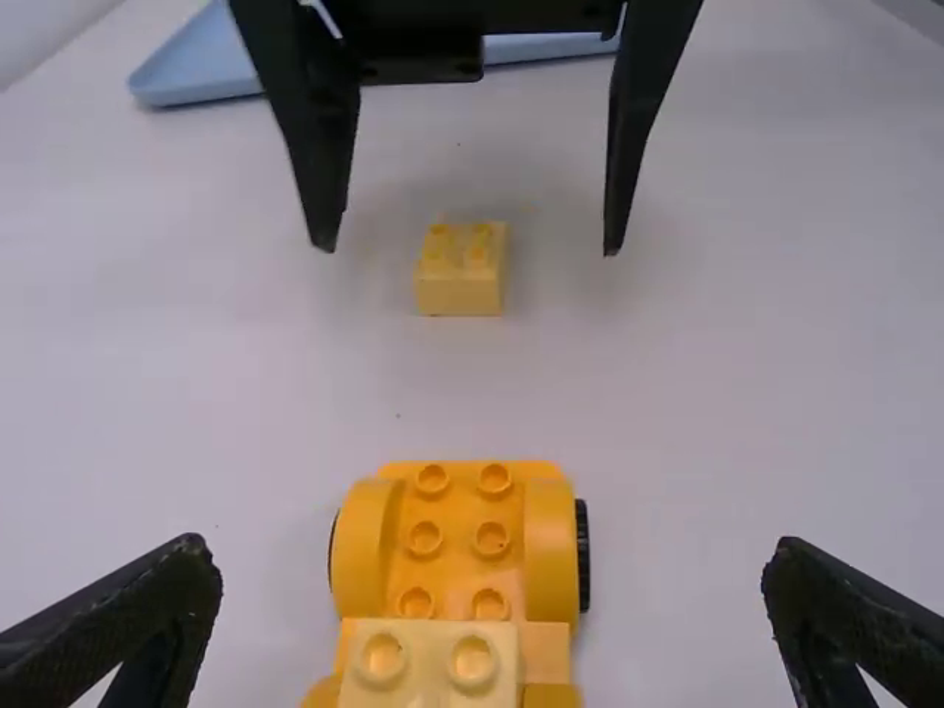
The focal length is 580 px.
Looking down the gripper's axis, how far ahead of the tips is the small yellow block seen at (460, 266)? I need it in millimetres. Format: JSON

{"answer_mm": 135}

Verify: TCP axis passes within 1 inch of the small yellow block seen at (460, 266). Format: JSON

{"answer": true}

